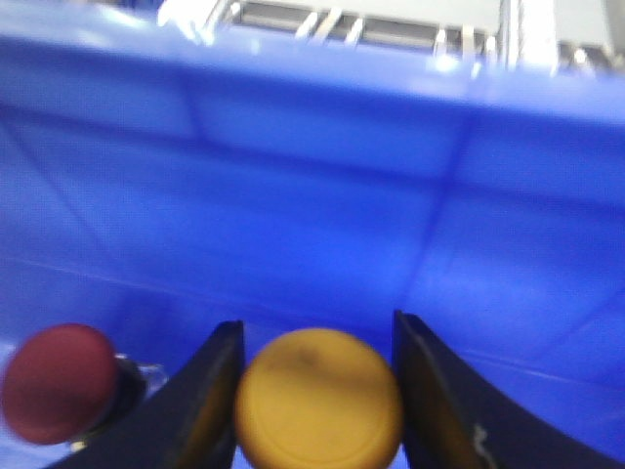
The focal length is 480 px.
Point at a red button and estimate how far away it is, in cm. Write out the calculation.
Position in the image: (60, 386)
Endpoints: (22, 346), (97, 421)
Span in the image = sqrt((97 - 22)^2 + (421 - 346)^2) = 106 px
Physical span: about 3.7 cm
Distance from the camera = focal length * physical span / span in the image = 480 * 3.7 / 106 = 16.8 cm
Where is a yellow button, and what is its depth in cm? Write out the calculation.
Position in the image: (317, 405)
Endpoints: (236, 398), (399, 398)
Span in the image = 399 - 236 = 163 px
Physical span: about 3.4 cm
Distance from the camera = focal length * physical span / span in the image = 480 * 3.4 / 163 = 10.0 cm
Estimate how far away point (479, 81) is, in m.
0.110
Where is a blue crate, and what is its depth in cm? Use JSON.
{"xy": [276, 183], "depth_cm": 15.1}
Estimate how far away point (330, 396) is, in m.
0.103
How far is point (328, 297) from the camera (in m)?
0.215
